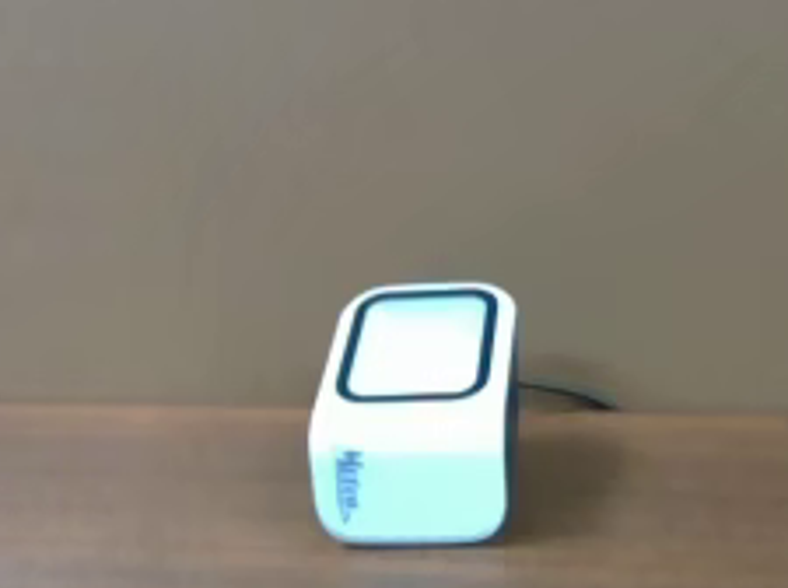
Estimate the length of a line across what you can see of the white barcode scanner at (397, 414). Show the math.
True size: about 9.1 cm
Endpoints: (313, 414), (513, 414)
Size in the image = 513 - 313 = 200 px
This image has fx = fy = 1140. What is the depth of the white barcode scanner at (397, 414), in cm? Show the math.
Distance from the camera = focal length * true size / size in the image = 1140 * 9.1 / 200 = 51.9 cm
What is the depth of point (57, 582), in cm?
51.8
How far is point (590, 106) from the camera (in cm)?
57.8
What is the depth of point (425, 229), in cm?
62.4
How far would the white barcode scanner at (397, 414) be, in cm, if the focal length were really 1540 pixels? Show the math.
Distance from the camera = focal length * true size / size in the image = 1540 * 9.1 / 200 = 70.1 cm
